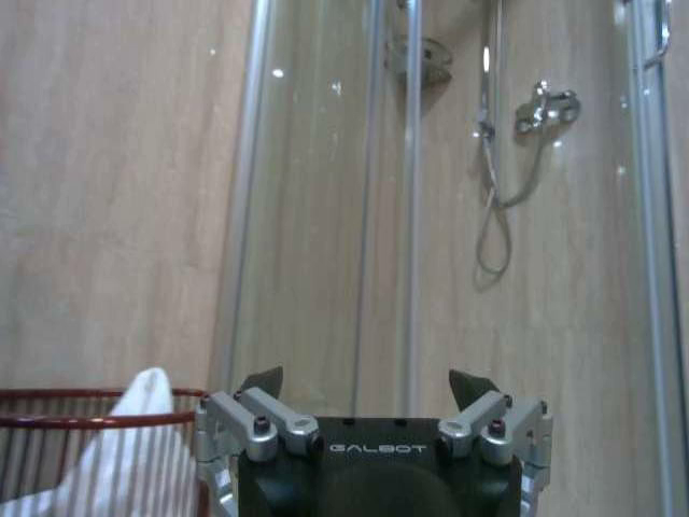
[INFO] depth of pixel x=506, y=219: 1.329 m
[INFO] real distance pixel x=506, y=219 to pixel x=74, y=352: 1.313 m
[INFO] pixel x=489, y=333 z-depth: 1.286 m
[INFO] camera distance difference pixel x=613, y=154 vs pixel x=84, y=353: 0.574 m
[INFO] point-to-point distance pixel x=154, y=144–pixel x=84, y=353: 0.322 m
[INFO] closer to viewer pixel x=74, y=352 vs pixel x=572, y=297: pixel x=74, y=352
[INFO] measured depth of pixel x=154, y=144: 0.706 m
